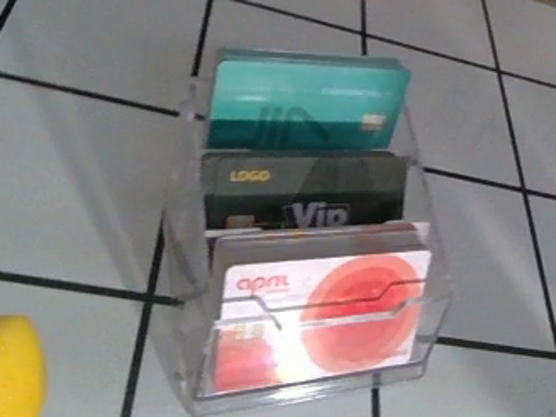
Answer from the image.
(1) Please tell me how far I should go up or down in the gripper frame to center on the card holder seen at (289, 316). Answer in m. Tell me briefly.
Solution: Move the gripper 0.110 m down.
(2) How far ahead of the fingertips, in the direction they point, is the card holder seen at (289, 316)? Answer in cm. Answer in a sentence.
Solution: Along the tool axis, the card holder seen at (289, 316) sits beyond the tool tip by 12.2 cm.
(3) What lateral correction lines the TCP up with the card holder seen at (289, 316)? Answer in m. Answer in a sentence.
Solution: To be in line with the card holder seen at (289, 316), the fingertips should slide 0.030 m left.
